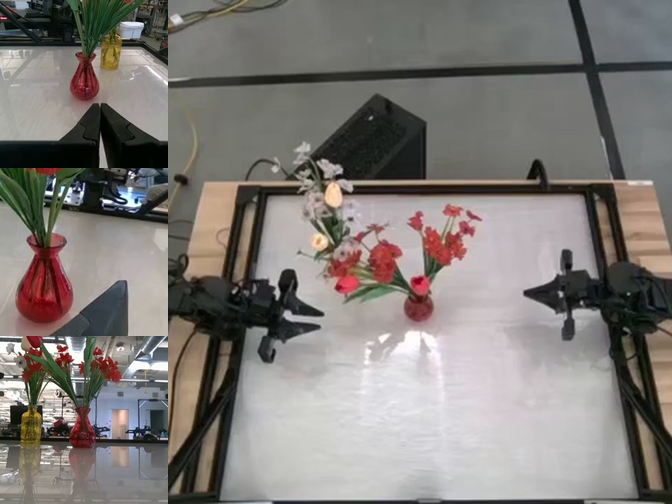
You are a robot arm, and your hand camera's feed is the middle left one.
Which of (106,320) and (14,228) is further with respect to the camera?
(14,228)

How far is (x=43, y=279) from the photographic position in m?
0.317

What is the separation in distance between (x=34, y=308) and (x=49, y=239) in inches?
3.41

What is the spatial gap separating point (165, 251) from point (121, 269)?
0.153 metres

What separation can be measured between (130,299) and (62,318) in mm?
108

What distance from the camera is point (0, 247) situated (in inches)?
19.55

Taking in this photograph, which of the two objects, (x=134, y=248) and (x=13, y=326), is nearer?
(x=13, y=326)

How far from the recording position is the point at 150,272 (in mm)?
469

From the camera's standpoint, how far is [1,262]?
0.454 m

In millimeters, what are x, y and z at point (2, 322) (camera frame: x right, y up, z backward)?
(-94, -83, -330)

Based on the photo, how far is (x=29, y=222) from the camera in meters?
0.269

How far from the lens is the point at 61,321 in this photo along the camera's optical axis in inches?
13.28

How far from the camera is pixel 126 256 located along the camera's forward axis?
0.521 metres

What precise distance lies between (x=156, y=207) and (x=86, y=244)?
0.371 metres

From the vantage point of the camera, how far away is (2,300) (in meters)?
0.365

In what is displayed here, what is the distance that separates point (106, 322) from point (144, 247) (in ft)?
1.681

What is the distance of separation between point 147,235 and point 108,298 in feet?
1.897

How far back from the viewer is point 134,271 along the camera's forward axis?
46.6cm

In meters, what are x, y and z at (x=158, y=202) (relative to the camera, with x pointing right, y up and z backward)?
(0.219, 0.144, -0.727)

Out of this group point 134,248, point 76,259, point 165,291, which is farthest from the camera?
point 134,248

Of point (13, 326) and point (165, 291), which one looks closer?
point (13, 326)

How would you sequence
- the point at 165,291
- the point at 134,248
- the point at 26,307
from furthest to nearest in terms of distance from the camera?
1. the point at 134,248
2. the point at 165,291
3. the point at 26,307

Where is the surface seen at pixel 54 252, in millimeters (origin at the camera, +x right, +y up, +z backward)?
(-32, -1, -305)
